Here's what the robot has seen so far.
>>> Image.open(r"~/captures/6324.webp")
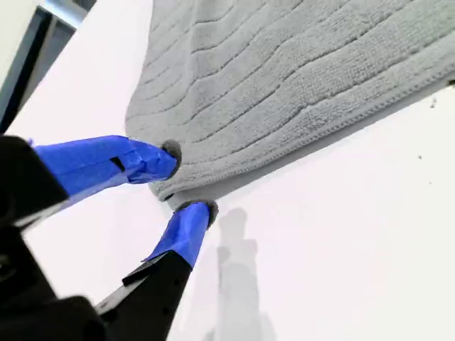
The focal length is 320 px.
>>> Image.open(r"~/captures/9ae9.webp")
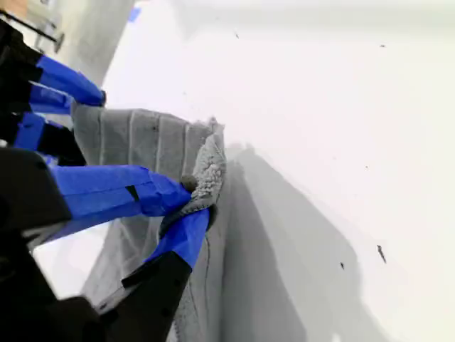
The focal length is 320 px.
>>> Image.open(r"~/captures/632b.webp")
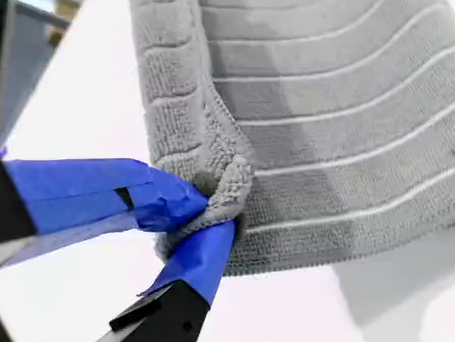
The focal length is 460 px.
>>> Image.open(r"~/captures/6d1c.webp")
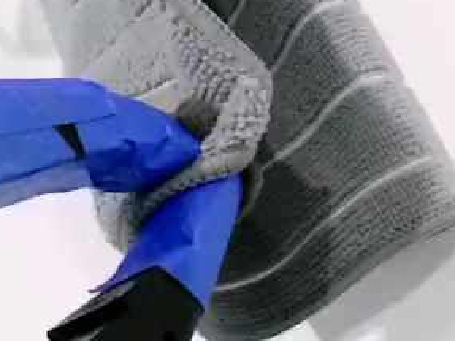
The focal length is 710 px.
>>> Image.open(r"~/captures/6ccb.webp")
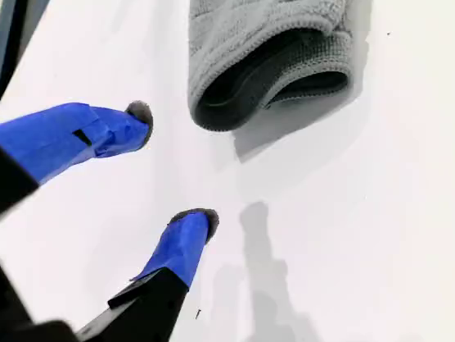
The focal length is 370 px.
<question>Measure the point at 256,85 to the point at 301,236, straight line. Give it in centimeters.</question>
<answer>Approximately 6.8 cm</answer>
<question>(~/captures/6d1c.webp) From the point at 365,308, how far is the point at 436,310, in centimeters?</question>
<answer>Approximately 2.2 cm</answer>
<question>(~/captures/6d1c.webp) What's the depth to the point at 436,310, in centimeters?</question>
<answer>Approximately 19.5 cm</answer>
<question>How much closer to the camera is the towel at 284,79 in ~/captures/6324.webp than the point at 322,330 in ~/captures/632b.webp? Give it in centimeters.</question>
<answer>4.7 cm</answer>
